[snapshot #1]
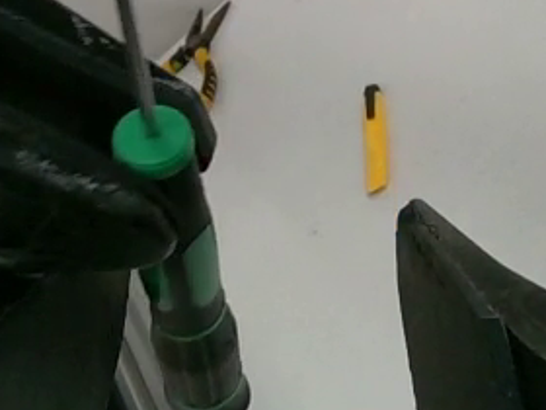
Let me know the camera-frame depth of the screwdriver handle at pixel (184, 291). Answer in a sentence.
In camera coordinates, the screwdriver handle at pixel (184, 291) has a depth of 0.131 m.
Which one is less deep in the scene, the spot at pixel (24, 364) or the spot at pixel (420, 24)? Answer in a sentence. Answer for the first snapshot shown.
In the comparison between the spot at pixel (24, 364) and the spot at pixel (420, 24), the closer to the camera is the spot at pixel (24, 364).
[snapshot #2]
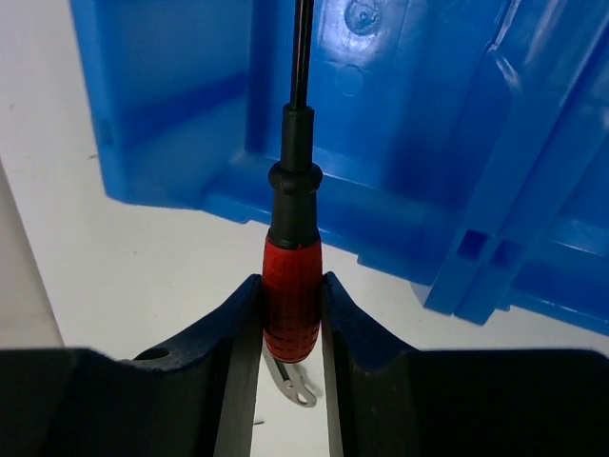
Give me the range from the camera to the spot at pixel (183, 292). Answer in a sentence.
From where the picture was taken, the spot at pixel (183, 292) is about 0.367 m away.
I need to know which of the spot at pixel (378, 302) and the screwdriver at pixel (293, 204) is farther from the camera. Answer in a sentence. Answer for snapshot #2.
Of the spot at pixel (378, 302) and the screwdriver at pixel (293, 204), the one sitting further away is the spot at pixel (378, 302).
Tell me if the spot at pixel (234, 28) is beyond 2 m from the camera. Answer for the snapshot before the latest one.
nope
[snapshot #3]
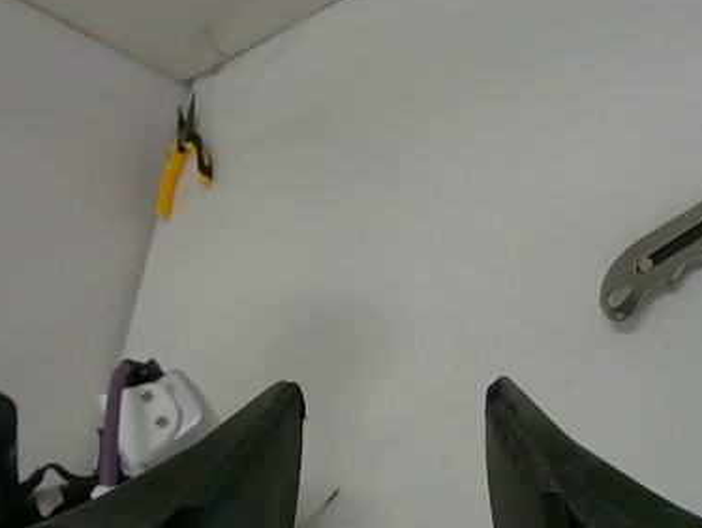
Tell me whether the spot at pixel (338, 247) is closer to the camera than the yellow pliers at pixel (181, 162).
yep
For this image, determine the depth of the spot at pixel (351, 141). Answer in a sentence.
By my estimate, the spot at pixel (351, 141) is 0.664 m from the camera.
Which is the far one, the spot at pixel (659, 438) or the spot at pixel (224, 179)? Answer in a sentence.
Between the spot at pixel (224, 179) and the spot at pixel (659, 438), the one that lies farther from the camera is the spot at pixel (224, 179).
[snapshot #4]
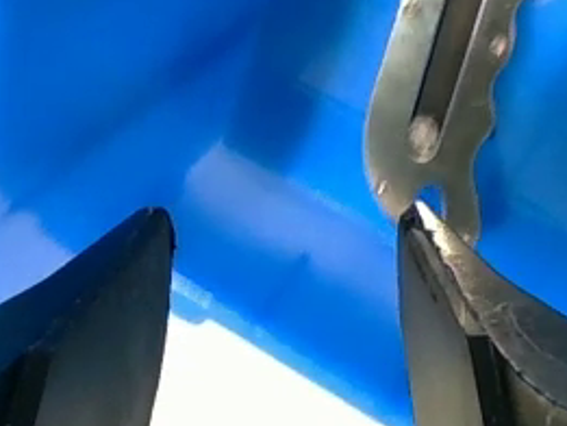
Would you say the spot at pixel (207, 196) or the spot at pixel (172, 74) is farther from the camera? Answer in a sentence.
In terms of distance to the camera, between the spot at pixel (207, 196) and the spot at pixel (172, 74) the larger belongs to the spot at pixel (207, 196).
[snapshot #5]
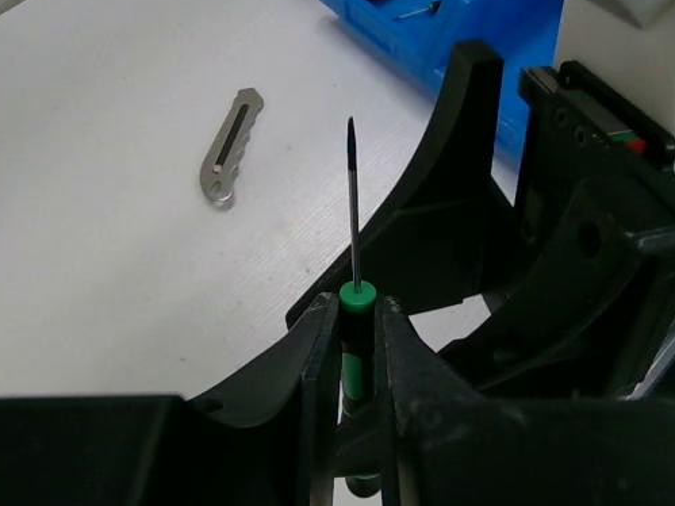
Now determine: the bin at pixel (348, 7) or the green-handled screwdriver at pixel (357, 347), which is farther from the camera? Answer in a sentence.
Between the bin at pixel (348, 7) and the green-handled screwdriver at pixel (357, 347), the one lying at greater depth is the bin.
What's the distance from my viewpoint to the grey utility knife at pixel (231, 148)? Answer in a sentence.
Along the camera's viewing axis, the grey utility knife at pixel (231, 148) is 0.526 m out.
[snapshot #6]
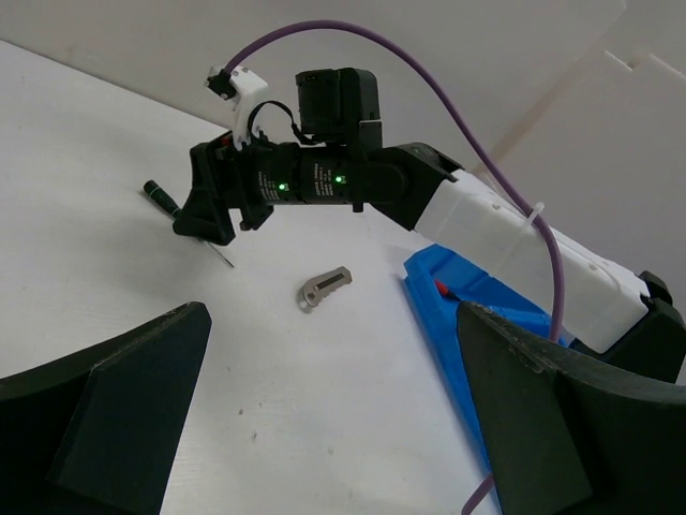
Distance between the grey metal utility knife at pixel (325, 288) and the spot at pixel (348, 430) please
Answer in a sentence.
As the crow flies, the grey metal utility knife at pixel (325, 288) to the spot at pixel (348, 430) is 0.196 m.
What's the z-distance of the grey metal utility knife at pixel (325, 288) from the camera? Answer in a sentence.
Seen from the camera, the grey metal utility knife at pixel (325, 288) lies at a depth of 0.592 m.
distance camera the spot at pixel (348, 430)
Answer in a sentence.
Seen from the camera, the spot at pixel (348, 430) lies at a depth of 0.479 m.
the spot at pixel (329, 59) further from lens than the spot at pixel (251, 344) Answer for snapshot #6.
yep
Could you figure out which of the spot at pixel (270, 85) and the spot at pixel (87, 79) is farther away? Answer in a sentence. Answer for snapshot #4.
In terms of distance to the camera, between the spot at pixel (270, 85) and the spot at pixel (87, 79) the larger belongs to the spot at pixel (270, 85).
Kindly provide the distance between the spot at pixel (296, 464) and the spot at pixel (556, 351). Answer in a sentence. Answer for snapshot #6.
A straight line from the spot at pixel (296, 464) to the spot at pixel (556, 351) would be 0.379 m long.
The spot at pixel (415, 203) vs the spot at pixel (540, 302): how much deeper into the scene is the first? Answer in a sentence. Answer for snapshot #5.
The depth of the spot at pixel (415, 203) exceeds that of the spot at pixel (540, 302) by 0.055 m.
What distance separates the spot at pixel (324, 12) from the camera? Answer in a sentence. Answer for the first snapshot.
The camera sees the spot at pixel (324, 12) at a depth of 0.665 m.
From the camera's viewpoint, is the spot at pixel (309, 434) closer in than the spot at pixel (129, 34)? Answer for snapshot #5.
yep
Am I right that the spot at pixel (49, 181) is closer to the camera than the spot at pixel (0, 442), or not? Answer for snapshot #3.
nope
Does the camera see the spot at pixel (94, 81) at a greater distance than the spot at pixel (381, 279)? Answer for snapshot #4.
nope
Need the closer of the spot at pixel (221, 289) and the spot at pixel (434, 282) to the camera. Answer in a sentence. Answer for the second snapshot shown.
Of the spot at pixel (434, 282) and the spot at pixel (221, 289), the one nearer the lens is the spot at pixel (434, 282).
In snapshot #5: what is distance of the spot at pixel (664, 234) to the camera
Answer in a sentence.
The distance between the lens and the spot at pixel (664, 234) is 0.101 m.
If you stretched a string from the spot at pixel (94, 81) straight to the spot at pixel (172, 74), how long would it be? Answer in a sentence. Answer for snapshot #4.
Measured point to point, the spot at pixel (94, 81) and the spot at pixel (172, 74) are 0.034 m apart.
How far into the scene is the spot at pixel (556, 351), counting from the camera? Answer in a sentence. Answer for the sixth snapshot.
The estimated depth of the spot at pixel (556, 351) from the camera is 0.096 m.
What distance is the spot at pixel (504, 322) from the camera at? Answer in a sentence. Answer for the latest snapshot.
The spot at pixel (504, 322) appears at a camera distance of 0.117 m.
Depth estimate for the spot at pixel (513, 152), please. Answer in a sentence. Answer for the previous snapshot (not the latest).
From the lens, the spot at pixel (513, 152) is about 0.490 m away.
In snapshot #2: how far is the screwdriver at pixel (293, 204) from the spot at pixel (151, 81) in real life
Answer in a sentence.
The distance separating the spot at pixel (151, 81) and the screwdriver at pixel (293, 204) is roughly 0.088 m.
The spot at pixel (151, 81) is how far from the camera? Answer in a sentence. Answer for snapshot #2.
The range from the camera to the spot at pixel (151, 81) is 0.153 m.
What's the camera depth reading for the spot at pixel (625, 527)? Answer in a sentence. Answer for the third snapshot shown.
The scene depth at the spot at pixel (625, 527) is 0.070 m.
